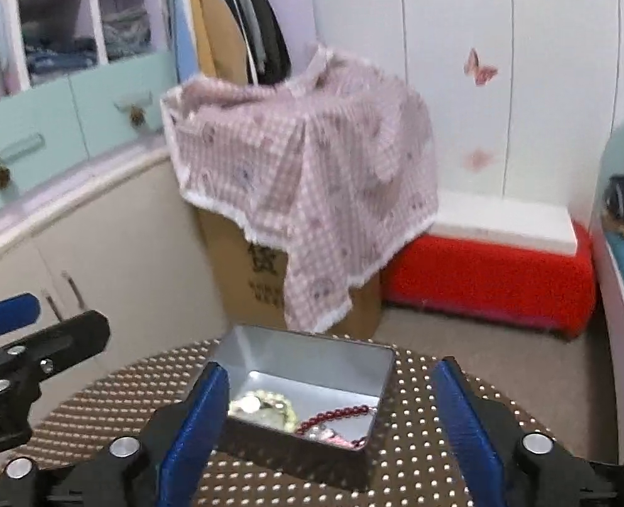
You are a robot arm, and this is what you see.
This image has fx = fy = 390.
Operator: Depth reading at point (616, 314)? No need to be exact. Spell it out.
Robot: eight hundred fifteen millimetres
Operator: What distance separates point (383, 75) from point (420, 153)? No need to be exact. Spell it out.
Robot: two hundred ninety-four millimetres
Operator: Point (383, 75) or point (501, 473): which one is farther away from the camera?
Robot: point (383, 75)
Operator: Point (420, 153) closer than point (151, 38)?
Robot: no
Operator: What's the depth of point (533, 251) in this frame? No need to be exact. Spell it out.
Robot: one thousand one hundred fifteen millimetres
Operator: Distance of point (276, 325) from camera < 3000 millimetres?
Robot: yes
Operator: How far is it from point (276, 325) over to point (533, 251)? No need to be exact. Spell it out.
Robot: eight hundred sixty-nine millimetres
